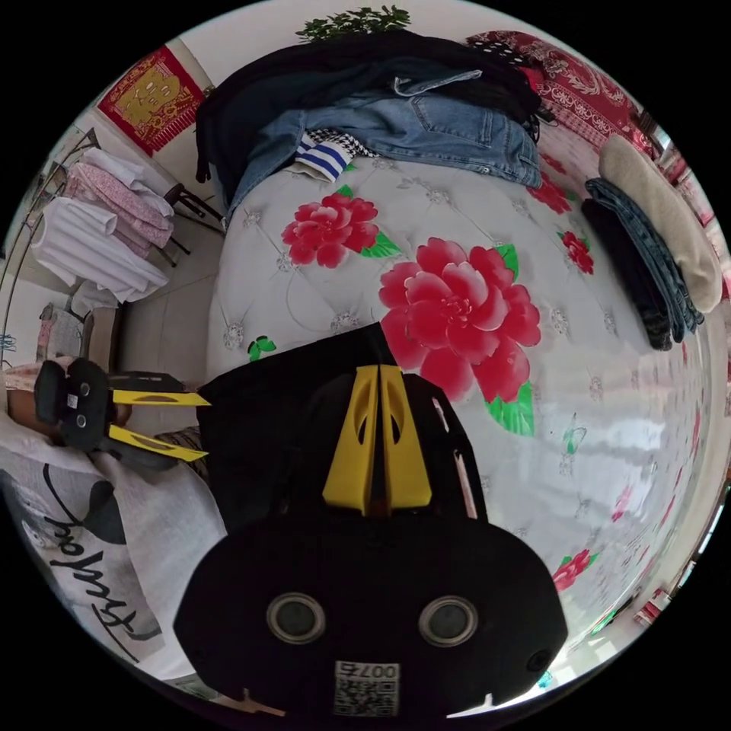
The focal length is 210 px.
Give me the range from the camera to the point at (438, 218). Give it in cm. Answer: 21.2 cm
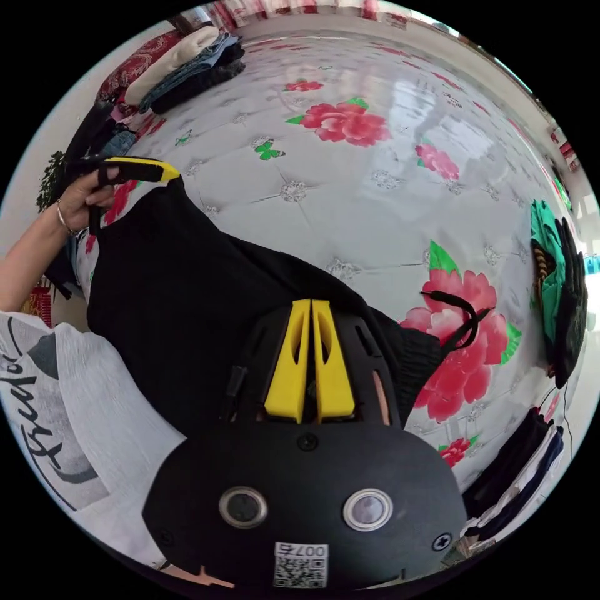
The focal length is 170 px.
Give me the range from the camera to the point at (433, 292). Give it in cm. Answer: 15.6 cm
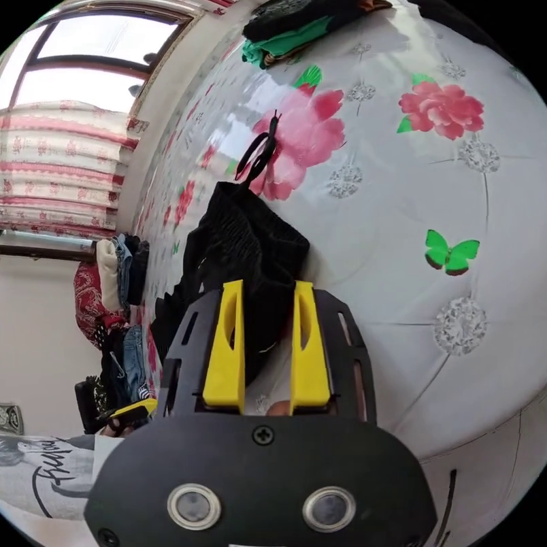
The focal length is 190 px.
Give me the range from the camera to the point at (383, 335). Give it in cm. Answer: 10.8 cm
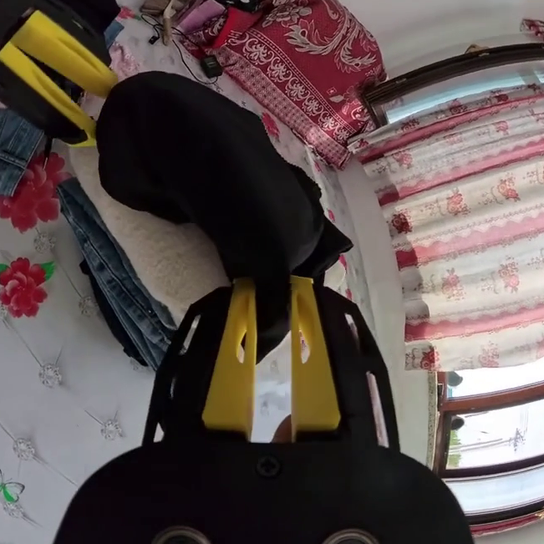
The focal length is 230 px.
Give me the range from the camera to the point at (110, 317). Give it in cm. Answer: 25.3 cm
